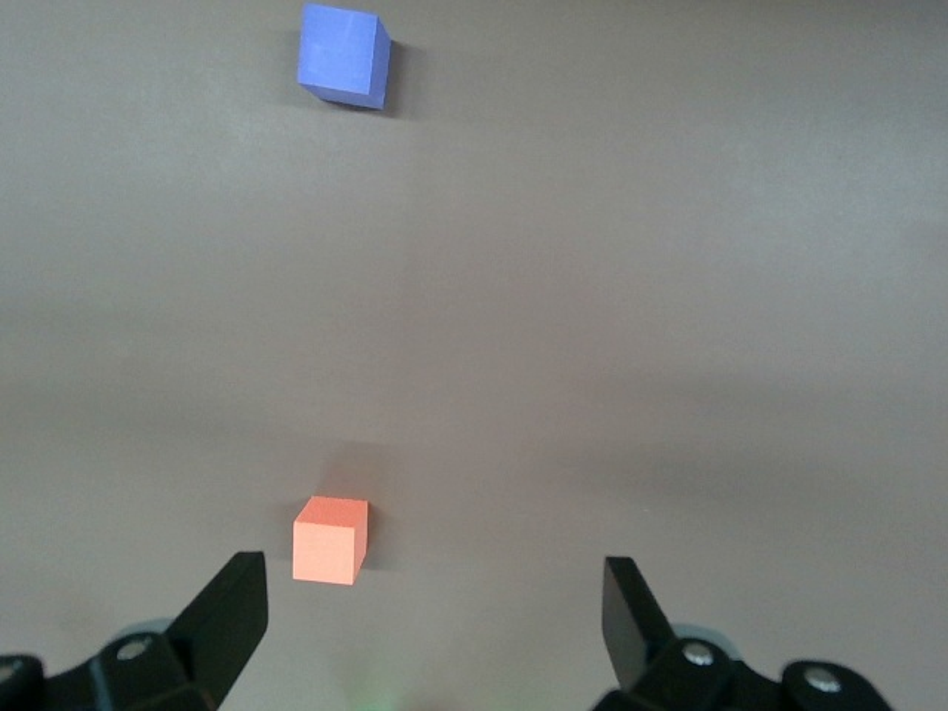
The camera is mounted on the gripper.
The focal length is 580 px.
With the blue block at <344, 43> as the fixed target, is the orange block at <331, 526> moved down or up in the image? up
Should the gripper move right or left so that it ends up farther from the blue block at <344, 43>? right
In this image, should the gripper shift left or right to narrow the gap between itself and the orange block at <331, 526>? left
